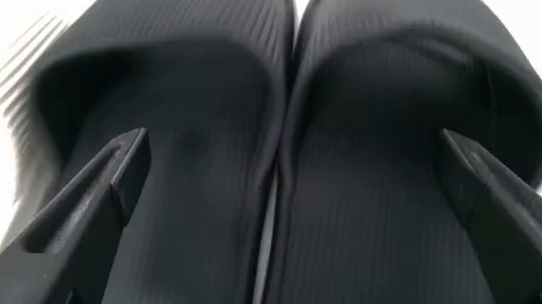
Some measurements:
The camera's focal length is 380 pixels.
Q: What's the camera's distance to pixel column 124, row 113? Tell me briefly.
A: From the lens, pixel column 124, row 113 is about 6.2 in away.
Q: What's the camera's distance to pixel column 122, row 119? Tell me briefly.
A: From the lens, pixel column 122, row 119 is about 6.2 in away.
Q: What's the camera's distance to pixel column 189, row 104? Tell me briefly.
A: From the lens, pixel column 189, row 104 is about 6.1 in away.
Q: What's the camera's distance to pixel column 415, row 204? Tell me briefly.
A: From the lens, pixel column 415, row 204 is about 5.6 in away.
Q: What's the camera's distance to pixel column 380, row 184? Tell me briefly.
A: From the lens, pixel column 380, row 184 is about 5.7 in away.
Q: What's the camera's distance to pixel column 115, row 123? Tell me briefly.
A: From the lens, pixel column 115, row 123 is about 6.2 in away.
